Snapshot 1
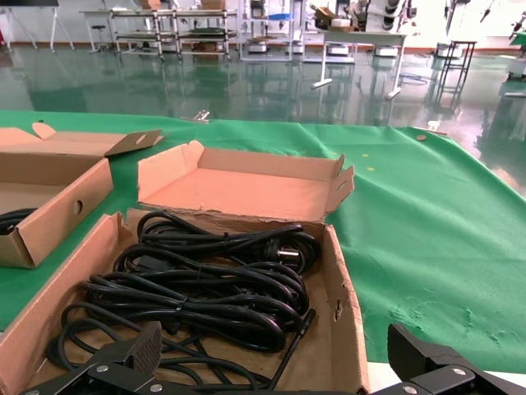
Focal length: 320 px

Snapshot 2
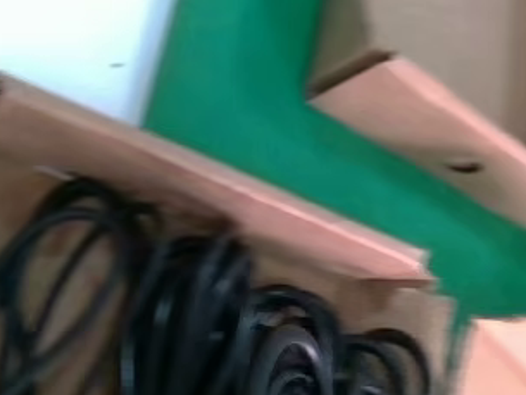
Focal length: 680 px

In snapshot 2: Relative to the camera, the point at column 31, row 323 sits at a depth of 22.5 centimetres.
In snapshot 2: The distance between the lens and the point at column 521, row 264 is 38.7 centimetres.
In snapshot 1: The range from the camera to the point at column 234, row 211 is 41.0 centimetres.
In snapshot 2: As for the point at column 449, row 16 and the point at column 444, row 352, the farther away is the point at column 449, row 16.
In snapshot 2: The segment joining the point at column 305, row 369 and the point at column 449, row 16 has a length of 24.5 centimetres.
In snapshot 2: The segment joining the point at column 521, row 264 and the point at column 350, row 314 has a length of 14.1 centimetres.
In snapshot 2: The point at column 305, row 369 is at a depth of 24.9 centimetres.
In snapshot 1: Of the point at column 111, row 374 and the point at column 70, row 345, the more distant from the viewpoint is the point at column 70, row 345.
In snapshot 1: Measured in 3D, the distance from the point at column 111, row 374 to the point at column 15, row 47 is 736.6 centimetres.
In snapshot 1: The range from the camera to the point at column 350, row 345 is 23.4 centimetres.
